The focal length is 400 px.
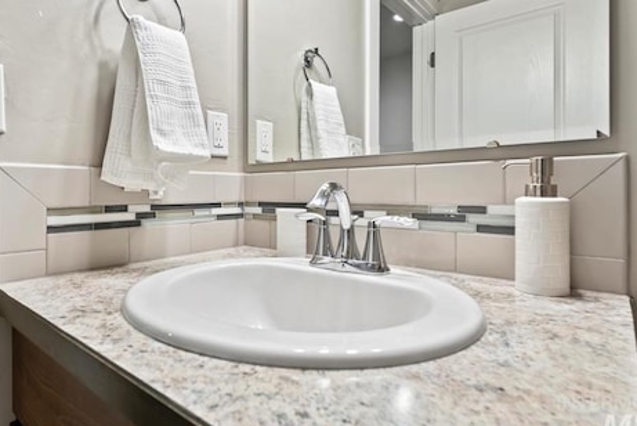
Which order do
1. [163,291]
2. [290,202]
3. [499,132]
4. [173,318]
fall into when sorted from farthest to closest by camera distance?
1. [290,202]
2. [499,132]
3. [163,291]
4. [173,318]

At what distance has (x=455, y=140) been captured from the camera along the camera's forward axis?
0.78 metres

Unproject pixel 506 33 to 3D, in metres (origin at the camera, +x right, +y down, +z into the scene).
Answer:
(0.35, -0.33, 0.75)

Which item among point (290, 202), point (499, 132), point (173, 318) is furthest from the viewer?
point (290, 202)

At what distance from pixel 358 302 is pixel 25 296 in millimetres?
531

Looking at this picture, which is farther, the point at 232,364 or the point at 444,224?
the point at 444,224

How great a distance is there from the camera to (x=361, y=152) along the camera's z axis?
912 mm

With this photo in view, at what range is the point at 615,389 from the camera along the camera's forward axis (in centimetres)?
34

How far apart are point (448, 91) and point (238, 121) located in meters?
0.57

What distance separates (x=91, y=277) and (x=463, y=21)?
865 millimetres

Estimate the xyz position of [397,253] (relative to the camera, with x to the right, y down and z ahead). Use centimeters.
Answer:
(16, 8, 83)

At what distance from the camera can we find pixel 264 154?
1.08 m

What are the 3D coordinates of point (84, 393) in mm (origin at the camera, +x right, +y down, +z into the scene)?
(-287, 219, 478)

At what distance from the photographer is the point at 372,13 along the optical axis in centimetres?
93

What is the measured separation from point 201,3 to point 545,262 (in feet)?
3.16

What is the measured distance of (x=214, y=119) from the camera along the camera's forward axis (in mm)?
1027

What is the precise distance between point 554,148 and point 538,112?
7 centimetres

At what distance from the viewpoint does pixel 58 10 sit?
2.33ft

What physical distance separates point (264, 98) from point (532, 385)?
94cm

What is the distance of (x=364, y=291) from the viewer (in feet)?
2.25

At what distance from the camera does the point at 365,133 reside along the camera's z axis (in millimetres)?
905

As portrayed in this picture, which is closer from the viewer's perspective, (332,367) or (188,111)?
(332,367)

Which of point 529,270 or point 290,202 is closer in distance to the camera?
point 529,270
